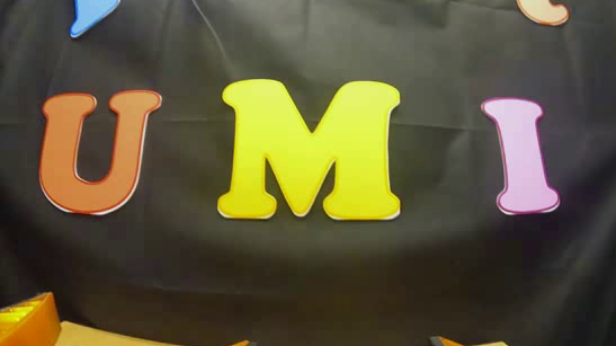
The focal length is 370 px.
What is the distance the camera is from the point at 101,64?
74.8cm

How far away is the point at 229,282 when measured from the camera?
0.71 m

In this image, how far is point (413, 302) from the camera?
28.66 inches

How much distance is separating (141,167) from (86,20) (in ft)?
1.67

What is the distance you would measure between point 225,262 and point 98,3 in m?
0.83

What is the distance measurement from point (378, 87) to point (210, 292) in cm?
62.4

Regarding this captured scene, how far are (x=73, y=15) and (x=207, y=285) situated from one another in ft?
2.89

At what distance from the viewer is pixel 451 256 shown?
2.387 feet

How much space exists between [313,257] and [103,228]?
18.82 inches

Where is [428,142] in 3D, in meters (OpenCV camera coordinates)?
(0.262, -0.077, 0.759)

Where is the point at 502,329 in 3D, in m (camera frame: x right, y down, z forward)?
(0.474, 0.440, 0.724)

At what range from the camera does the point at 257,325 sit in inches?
28.41

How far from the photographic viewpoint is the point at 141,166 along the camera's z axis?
727 millimetres

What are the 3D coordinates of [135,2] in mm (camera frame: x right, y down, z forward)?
(-456, -497, 763)

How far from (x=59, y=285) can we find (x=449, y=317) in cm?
96.9

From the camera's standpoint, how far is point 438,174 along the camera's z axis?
750 mm

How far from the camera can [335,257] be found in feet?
2.37

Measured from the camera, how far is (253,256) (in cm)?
71.6
